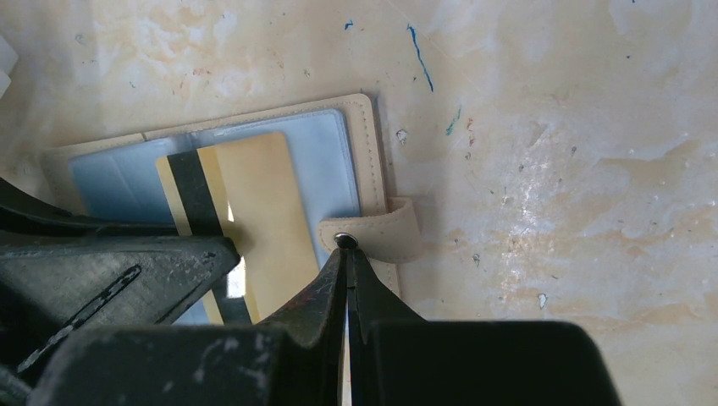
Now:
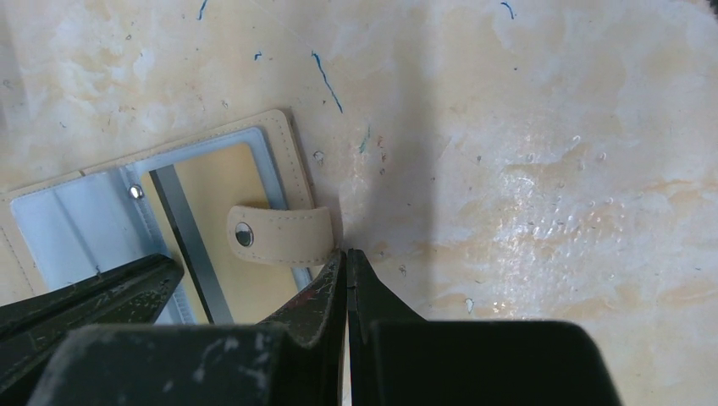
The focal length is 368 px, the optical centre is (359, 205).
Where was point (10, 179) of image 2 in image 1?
[72, 137]
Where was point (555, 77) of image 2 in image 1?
[670, 68]
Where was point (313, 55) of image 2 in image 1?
[409, 28]
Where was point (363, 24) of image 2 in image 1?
out of view
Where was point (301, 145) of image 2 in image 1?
[384, 123]
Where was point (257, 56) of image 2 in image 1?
[348, 25]
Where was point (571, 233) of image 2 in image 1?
[663, 234]
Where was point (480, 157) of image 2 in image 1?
[575, 148]
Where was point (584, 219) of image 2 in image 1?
[681, 221]
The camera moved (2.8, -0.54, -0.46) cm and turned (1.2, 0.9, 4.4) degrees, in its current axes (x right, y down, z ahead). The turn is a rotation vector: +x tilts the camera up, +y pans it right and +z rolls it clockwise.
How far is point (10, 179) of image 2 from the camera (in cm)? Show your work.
In image 1: (72, 137)
Lens distortion: small
With the camera's turn undone = (72, 137) rotated by (-1.2, -0.9, -4.4) degrees = (59, 167)
Shift in x = 59 - 10 = 49 px
Pixels from centre = 59 - 359 = -300 px
Depth = (focal length · move right - pixels from centre · move ahead) / shift = (368 · 2.8 - (-300) · (-0.46)) / 49 = (1030.4 - 138) / 49 = 892.4 / 49 = 18.2 cm
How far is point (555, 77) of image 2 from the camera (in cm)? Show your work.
In image 1: (670, 68)
Lens distortion: small
With the camera's turn undone = (670, 68) rotated by (-1.2, -0.9, -4.4) degrees = (647, 56)
Shift in x = 647 - 555 = 92 px
Pixels from centre = 647 - 359 = 288 px
Depth = (focal length · move right - pixels from centre · move ahead) / shift = (368 · 2.8 - 288 · (-0.46)) / 92 = (1030.4 - (-132.48)) / 92 = 1162.88 / 92 = 12.6 cm
